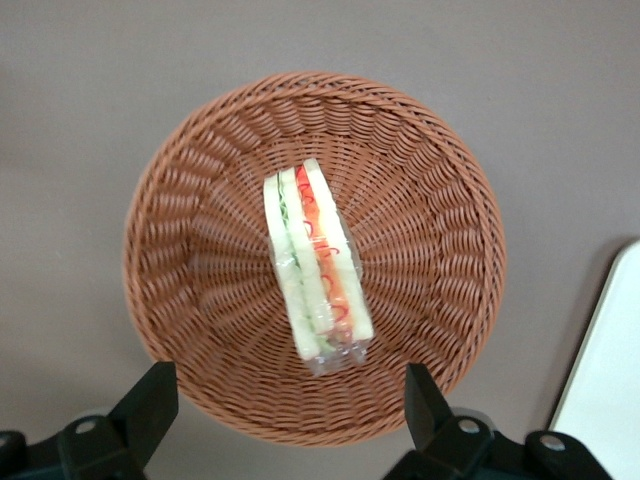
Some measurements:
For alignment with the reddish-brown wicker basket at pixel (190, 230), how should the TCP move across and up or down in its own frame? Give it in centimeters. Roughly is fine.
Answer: The in-plane displacement from the gripper axis to the reddish-brown wicker basket at pixel (190, 230) amounts to 10cm to the left and 4cm up.
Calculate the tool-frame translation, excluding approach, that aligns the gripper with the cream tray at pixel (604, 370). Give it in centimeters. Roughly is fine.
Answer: The in-plane displacement from the gripper axis to the cream tray at pixel (604, 370) amounts to 28cm to the right and 10cm down.
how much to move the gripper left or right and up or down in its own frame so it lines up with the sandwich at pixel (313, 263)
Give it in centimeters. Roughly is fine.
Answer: The alignment correction needed for the sandwich at pixel (313, 263) in the gripper's own frame is 1cm to the right and 3cm up.
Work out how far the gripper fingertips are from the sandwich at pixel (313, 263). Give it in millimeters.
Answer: The gap is 92mm.
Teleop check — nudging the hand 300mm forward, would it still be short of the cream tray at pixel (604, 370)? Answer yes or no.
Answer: no
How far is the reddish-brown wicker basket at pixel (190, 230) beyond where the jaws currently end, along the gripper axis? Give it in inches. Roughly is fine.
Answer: Roughly 7in ahead of the tips.
